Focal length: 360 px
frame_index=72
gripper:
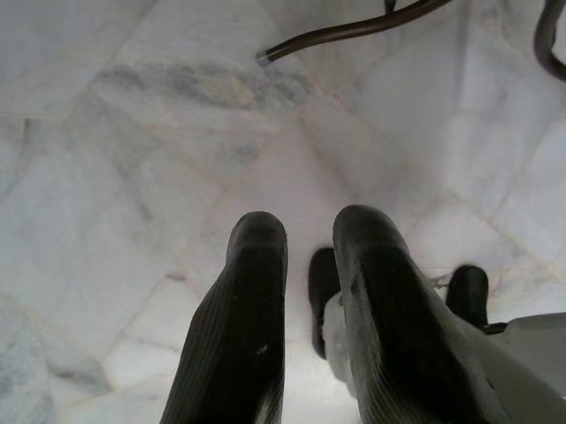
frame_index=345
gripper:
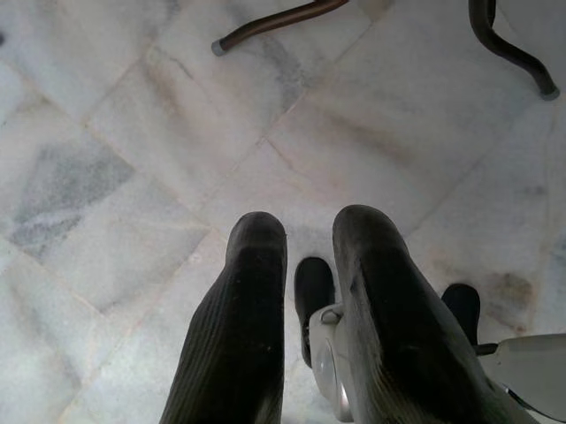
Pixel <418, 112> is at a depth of 65.6 centimetres.
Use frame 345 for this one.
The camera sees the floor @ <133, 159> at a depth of 66.1 centimetres.
